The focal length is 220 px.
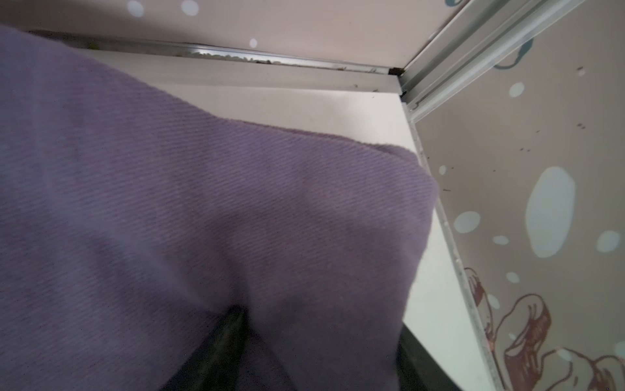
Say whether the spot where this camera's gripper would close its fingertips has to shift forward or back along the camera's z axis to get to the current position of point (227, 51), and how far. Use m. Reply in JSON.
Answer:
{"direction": "forward", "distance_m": 0.065}

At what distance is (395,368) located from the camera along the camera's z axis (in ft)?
0.24

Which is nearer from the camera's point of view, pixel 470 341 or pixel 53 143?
pixel 53 143

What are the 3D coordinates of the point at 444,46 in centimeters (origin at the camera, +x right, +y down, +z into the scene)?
(11.9, -12.2, 19.7)

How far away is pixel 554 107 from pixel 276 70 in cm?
20.7

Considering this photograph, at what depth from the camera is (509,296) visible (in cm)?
19.9

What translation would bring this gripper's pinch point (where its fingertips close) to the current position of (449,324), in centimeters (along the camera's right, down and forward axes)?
(9.9, 3.8, 6.2)

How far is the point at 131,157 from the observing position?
2.73 inches

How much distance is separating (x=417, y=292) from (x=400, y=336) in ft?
0.30

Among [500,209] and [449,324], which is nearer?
[449,324]

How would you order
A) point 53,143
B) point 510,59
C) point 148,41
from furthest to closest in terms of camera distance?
point 510,59 > point 148,41 > point 53,143

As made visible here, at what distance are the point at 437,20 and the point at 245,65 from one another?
6.50 inches

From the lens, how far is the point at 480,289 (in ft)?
0.73

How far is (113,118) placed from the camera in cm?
6.8

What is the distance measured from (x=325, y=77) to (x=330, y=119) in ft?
0.18

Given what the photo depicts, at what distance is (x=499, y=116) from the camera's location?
7.51 inches

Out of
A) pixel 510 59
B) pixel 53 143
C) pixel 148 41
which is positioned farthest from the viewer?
pixel 510 59

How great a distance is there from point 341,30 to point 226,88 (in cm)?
10.5

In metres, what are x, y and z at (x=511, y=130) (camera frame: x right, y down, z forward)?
(0.168, -0.048, 0.184)

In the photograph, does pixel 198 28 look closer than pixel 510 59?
Yes

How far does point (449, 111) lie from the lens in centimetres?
23.1

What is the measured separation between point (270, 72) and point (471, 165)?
0.20 m

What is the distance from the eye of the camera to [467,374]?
0.15 m

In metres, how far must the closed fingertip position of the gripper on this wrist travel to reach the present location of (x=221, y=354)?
0.04

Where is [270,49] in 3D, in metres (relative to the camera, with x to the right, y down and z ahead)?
(-0.033, -0.106, 0.175)

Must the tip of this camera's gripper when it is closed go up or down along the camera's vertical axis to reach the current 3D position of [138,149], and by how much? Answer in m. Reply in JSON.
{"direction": "up", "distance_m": 0.063}

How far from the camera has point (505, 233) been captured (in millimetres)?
196
